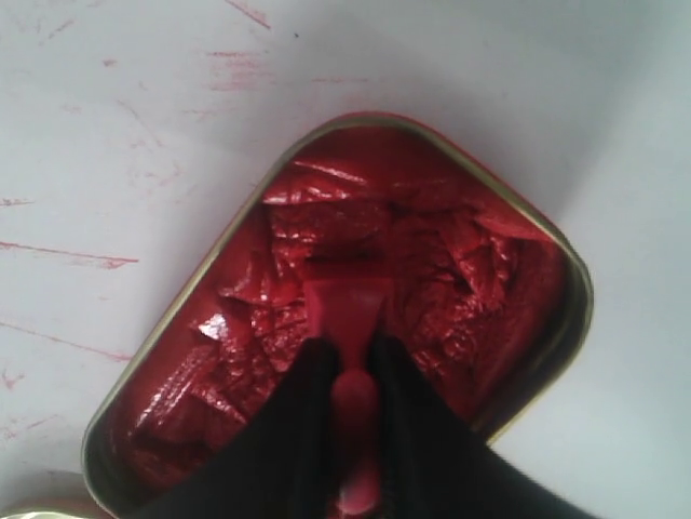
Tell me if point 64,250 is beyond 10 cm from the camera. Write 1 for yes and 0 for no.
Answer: 1
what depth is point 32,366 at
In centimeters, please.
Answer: 16.1 cm or so.
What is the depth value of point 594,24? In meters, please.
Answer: That's 0.138 m.
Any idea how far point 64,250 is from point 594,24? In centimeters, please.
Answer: 15.4 cm or so.
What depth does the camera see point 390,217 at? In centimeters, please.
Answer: It's roughly 12.5 cm from the lens.
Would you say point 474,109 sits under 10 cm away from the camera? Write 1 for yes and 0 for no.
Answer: 0
